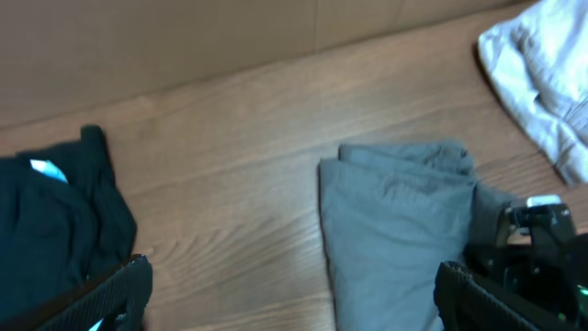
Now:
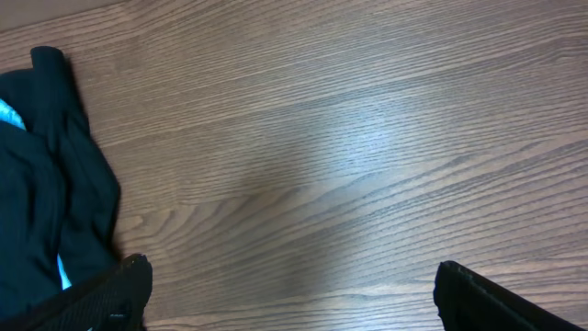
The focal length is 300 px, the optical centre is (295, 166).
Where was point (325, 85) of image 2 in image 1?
[289, 144]
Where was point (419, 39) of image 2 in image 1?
[350, 111]
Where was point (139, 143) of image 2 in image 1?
[153, 191]
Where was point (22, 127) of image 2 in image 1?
[66, 182]
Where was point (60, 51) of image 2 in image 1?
[100, 128]
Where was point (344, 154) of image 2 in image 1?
[305, 191]
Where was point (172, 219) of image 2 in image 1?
[176, 248]
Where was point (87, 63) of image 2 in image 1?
[118, 136]
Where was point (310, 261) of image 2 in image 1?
[284, 274]
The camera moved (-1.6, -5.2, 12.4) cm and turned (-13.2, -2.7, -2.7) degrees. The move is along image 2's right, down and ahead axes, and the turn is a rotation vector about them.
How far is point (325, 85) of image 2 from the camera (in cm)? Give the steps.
Match in image 1: (289, 144)
Lens distortion: small
Corrected for the turn = (289, 144) rotated by (13.2, 2.7, 2.7) degrees = (306, 72)
Parallax in x = 306 - 325 = -19 px
Pixels from centre = 306 - 295 = 11 px
Depth = (focal length * move right - pixels from centre * move ahead) / parallax = (300 * (-1.6) - 11 * 12.4) / (-19) = (-480 - 136.4) / (-19) = -616.4 / (-19) = 32.4 cm
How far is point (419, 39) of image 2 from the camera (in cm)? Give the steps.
Match in image 1: (350, 111)
Lens distortion: small
Corrected for the turn = (350, 111) rotated by (13.2, 2.7, 2.7) degrees = (374, 37)
Parallax in x = 374 - 419 = -45 px
Pixels from centre = 374 - 295 = 79 px
Depth = (focal length * move right - pixels from centre * move ahead) / parallax = (300 * (-1.6) - 79 * 12.4) / (-45) = (-480 - 979.6) / (-45) = -1459.6 / (-45) = 32.4 cm
